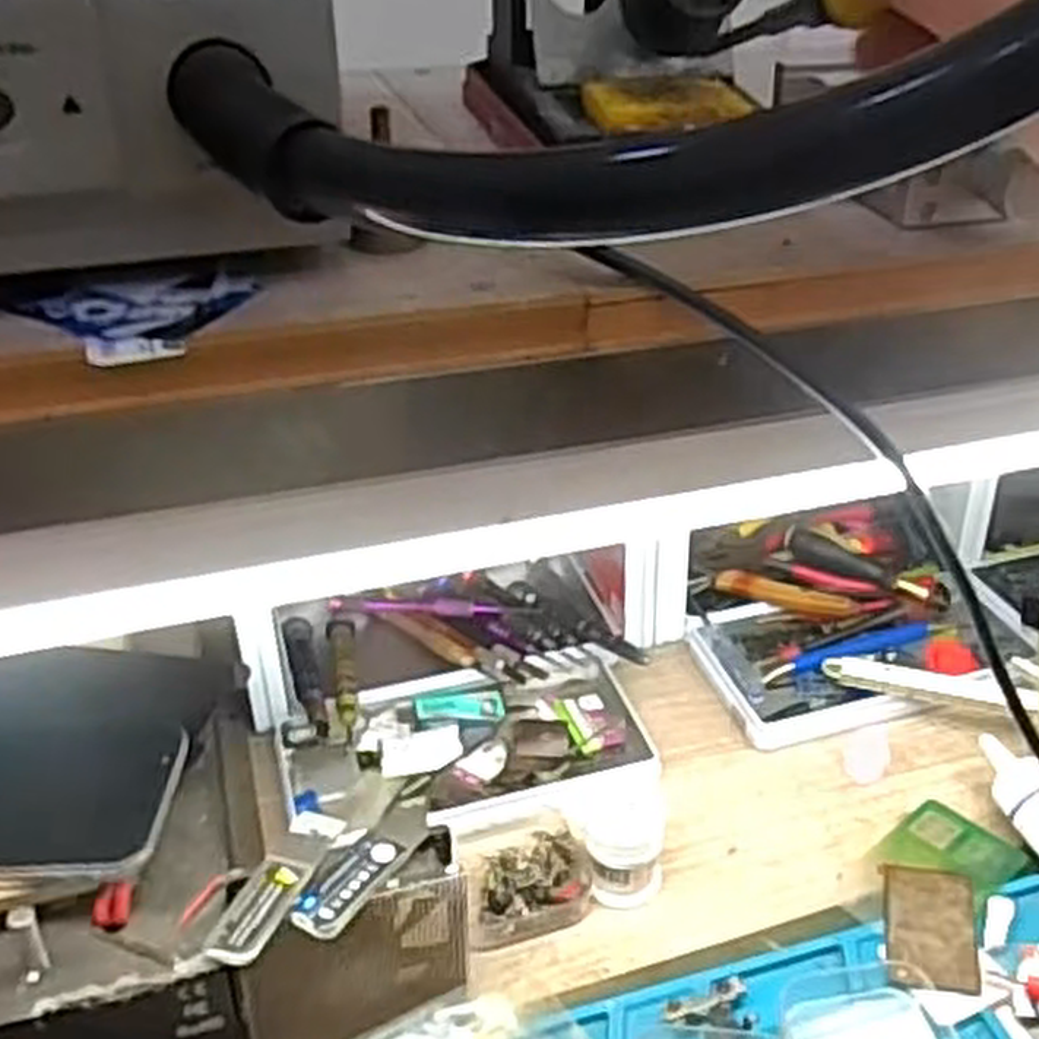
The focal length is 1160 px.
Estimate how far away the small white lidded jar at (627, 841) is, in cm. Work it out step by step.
Edges: (621, 777), (621, 909)
Actual span ≈ 5.8 cm
Span in pixels = 909 - 777 = 132 px
Distance = focal length × actual span / span in pixels = 1160 × 5.8 / 132 = 51.0 cm
